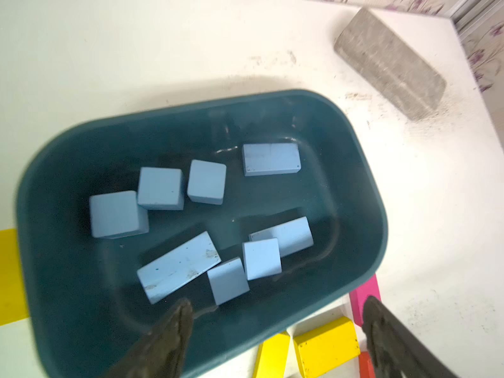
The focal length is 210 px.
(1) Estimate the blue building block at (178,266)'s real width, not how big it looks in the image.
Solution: 0.029 m.
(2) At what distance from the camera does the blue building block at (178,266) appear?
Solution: 0.181 m.
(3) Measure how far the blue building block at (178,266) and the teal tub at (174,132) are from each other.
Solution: 0.108 m.
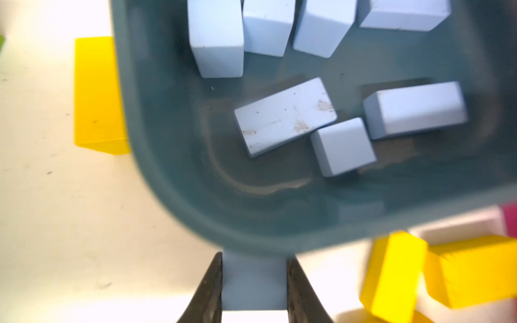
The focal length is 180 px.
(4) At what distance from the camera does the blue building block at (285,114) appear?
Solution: 0.114 m.
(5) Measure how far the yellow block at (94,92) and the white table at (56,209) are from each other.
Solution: 0.075 m.
